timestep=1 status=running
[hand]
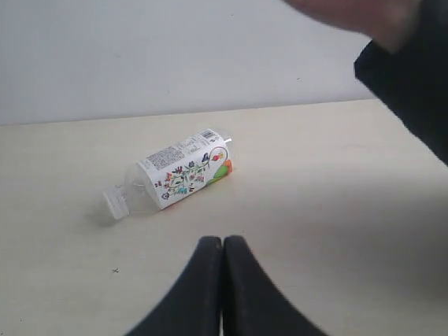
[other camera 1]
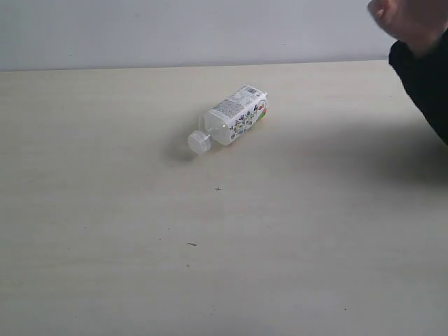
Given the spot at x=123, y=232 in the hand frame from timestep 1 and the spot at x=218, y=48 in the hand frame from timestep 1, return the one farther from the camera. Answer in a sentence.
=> Of the spot at x=123, y=232 in the hand frame from timestep 1 and the spot at x=218, y=48 in the hand frame from timestep 1, the one sitting further away is the spot at x=218, y=48 in the hand frame from timestep 1.
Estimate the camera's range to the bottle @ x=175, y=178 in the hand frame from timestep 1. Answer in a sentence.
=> The range from the camera to the bottle @ x=175, y=178 in the hand frame from timestep 1 is 49.4 cm.
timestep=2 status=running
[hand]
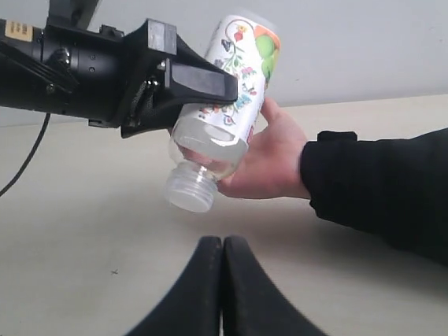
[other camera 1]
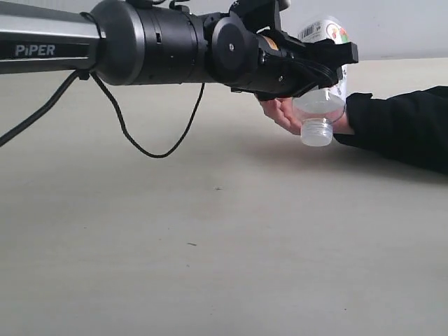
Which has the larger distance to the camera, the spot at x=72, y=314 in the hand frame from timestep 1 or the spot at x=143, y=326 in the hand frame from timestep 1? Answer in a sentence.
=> Comparing the spot at x=72, y=314 in the hand frame from timestep 1 with the spot at x=143, y=326 in the hand frame from timestep 1, the object at greater depth is the spot at x=72, y=314 in the hand frame from timestep 1.
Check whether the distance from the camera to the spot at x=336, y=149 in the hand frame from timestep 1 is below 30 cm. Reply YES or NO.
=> NO
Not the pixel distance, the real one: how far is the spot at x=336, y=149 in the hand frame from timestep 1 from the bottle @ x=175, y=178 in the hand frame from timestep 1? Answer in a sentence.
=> Between the spot at x=336, y=149 in the hand frame from timestep 1 and the bottle @ x=175, y=178 in the hand frame from timestep 1, the distance is 22.8 cm.
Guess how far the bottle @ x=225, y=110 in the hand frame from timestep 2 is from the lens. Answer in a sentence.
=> The range from the camera to the bottle @ x=225, y=110 in the hand frame from timestep 2 is 29.8 cm.
